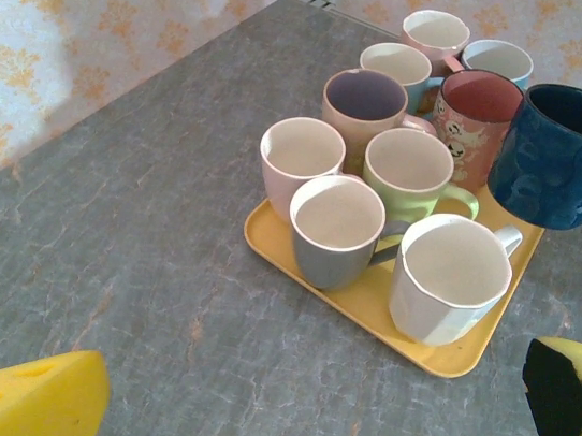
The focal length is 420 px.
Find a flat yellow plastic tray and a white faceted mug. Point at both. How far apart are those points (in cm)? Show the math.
Flat yellow plastic tray: at (281, 256), depth ≈ 44.8 cm
White faceted mug: at (449, 278), depth ≈ 35.9 cm
Difference across the image ≈ 14.8 cm
Depth difference = 44.8 − 35.9 = 8.9 cm
Distance = √(difference across the image² + depth difference²) = √(14.8² + 8.9²) = 17.3 cm
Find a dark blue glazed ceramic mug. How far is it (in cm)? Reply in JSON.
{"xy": [571, 155], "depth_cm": 28.9}
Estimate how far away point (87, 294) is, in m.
0.423
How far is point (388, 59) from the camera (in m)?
0.514
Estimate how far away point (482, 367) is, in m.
0.384
